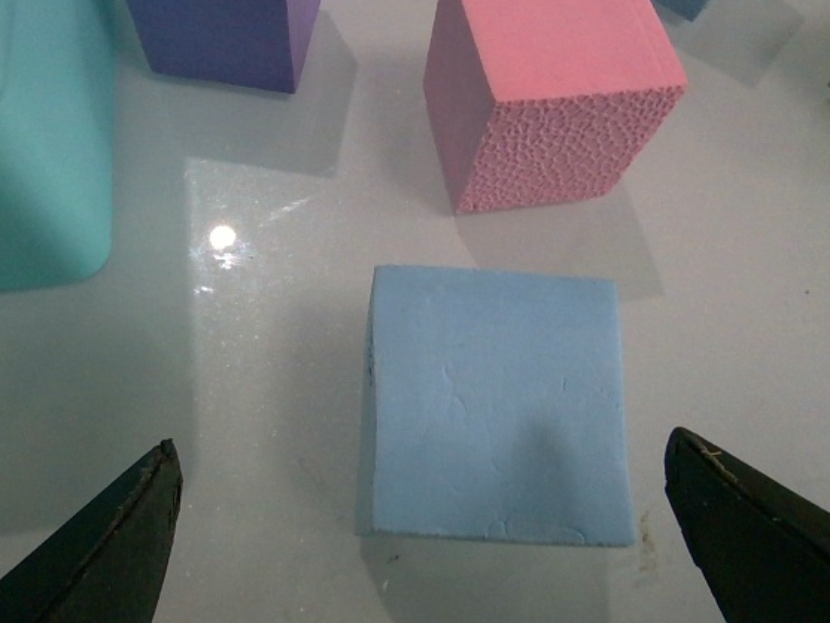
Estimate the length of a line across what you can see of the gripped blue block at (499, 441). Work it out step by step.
Physical size ≈ 5.9 cm
Endpoints: (494, 539), (508, 273)
Apparent size = √((508 − 494)² + (539 − 273)²) = 266 px
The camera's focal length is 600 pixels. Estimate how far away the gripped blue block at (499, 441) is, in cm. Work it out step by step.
Distance = focal length × physical size ÷ apparent size = 600 × 5.9 ÷ 266 = 13.3 cm
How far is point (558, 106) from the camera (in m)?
0.17
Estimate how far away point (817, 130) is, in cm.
24.3
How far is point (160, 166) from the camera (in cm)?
22.3
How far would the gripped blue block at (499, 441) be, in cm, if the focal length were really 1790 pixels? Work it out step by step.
Distance = focal length × physical size ÷ apparent size = 1790 × 5.9 ÷ 266 = 39.7 cm
